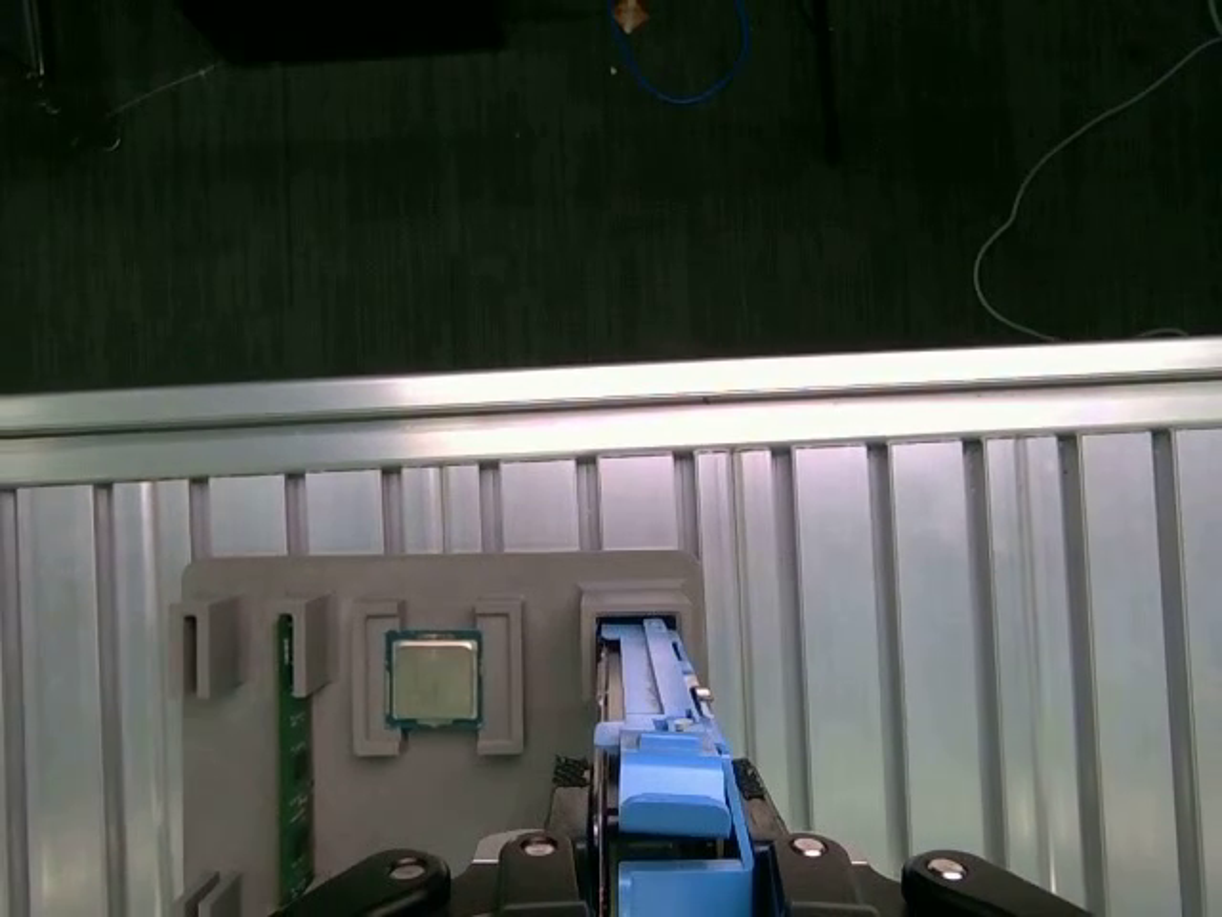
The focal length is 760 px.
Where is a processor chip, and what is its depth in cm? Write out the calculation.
Location: (430, 663)
Edges: (434, 633), (434, 726)
Span in the image = 726 - 633 = 93 px
Physical span ≈ 3.5 cm
Distance from the camera = focal length * physical span / span in the image = 760 * 3.5 / 93 = 28.6 cm
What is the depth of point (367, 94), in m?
1.130
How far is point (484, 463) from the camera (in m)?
0.308
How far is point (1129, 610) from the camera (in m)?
0.308
